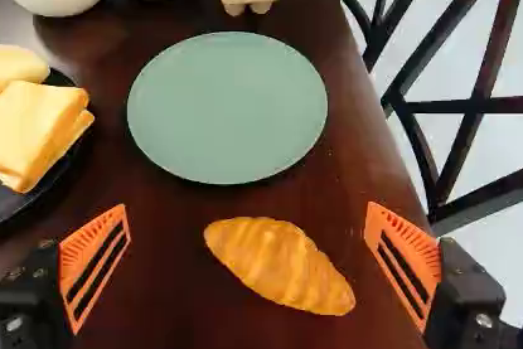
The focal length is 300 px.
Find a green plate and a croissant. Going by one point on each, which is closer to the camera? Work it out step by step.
Green plate: at (227, 107), depth: about 39.4 cm
Croissant: at (269, 252), depth: about 25.4 cm
Depths: 25.4 < 39.4
Closer to the camera: croissant
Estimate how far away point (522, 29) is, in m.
1.689
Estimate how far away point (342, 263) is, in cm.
28.9
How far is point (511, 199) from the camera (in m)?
0.423
